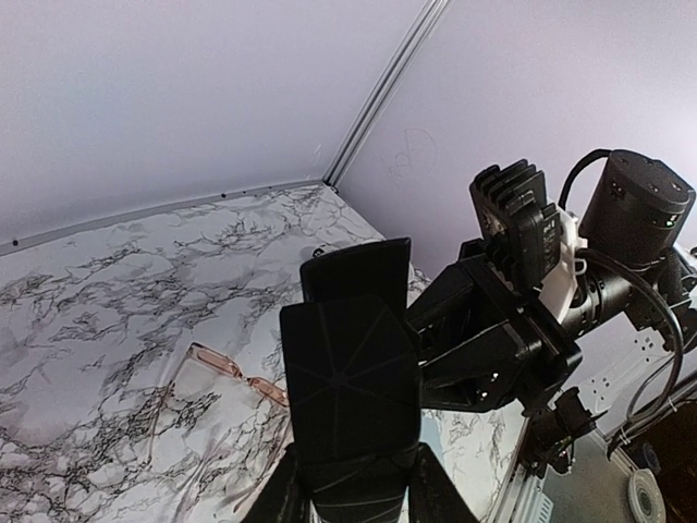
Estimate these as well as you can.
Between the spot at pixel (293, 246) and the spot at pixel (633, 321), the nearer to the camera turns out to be the spot at pixel (633, 321).
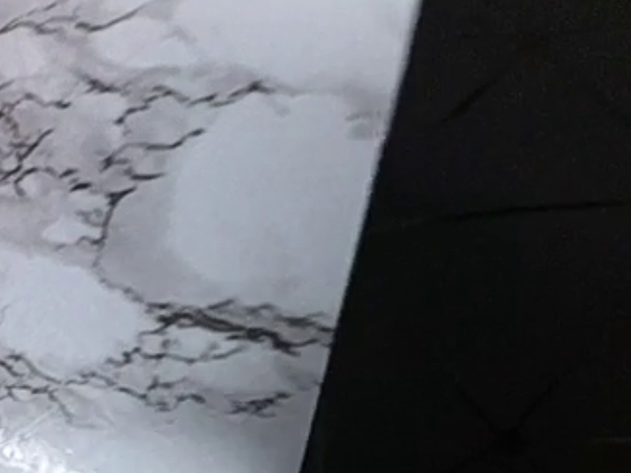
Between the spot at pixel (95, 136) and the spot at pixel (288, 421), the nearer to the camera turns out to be the spot at pixel (288, 421).
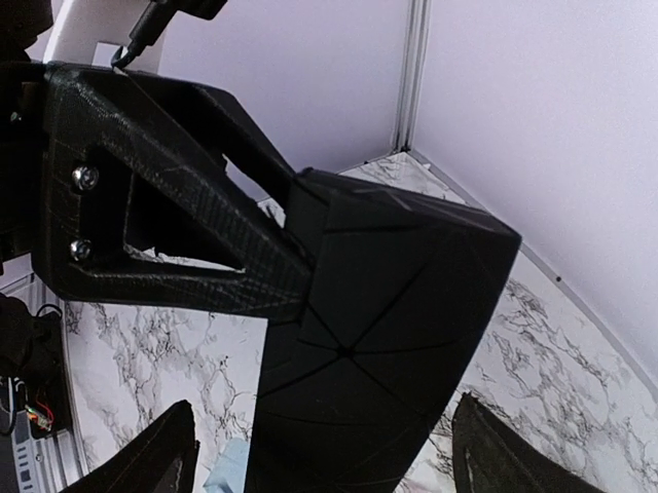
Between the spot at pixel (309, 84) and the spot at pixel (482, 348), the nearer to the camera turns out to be the spot at pixel (482, 348).
